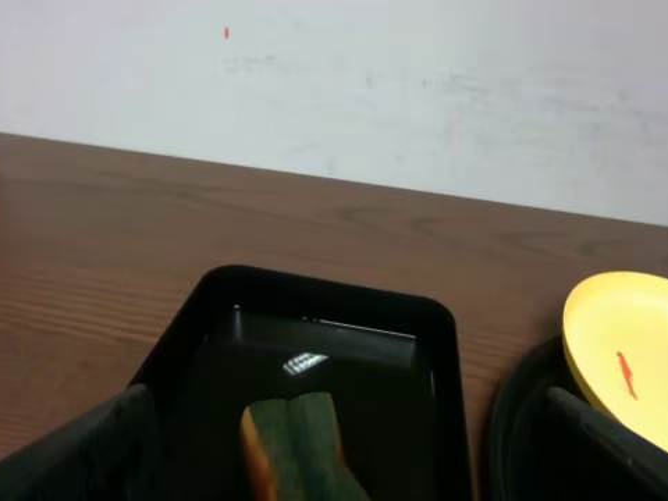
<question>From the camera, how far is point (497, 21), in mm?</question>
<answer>That's 481 mm.</answer>
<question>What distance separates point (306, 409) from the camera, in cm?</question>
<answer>Depth: 25.8 cm.</answer>
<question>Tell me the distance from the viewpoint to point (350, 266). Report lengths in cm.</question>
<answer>43.9 cm from the camera.</answer>
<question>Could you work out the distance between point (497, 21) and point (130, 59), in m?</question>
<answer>Estimated: 0.419 m.</answer>
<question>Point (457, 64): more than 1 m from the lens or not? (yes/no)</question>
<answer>no</answer>
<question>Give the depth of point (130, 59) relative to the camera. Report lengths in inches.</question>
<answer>Somewhere near 21.0 in.</answer>
